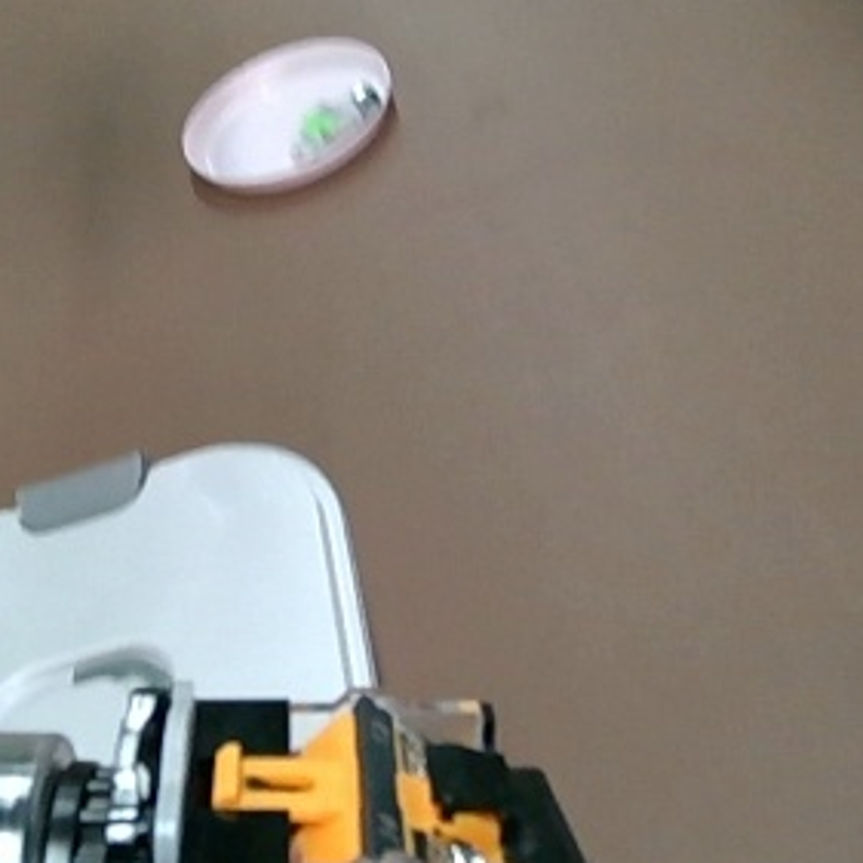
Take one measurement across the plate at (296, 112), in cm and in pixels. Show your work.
Actual size ≈ 17.9 cm
Edges: (186, 150), (387, 83)
Apparent size = √((387 - 186)² + (150 - 83)²) = 212 px
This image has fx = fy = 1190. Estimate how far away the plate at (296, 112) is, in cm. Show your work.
Distance from the camera = focal length × actual size / apparent size = 1190 × 17.9 / 212 = 100.5 cm
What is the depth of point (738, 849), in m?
0.512
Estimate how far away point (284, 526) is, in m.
0.684
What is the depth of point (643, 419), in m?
0.686
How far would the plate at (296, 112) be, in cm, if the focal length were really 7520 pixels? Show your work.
Distance from the camera = focal length × actual size / apparent size = 7520 × 17.9 / 212 = 634.9 cm
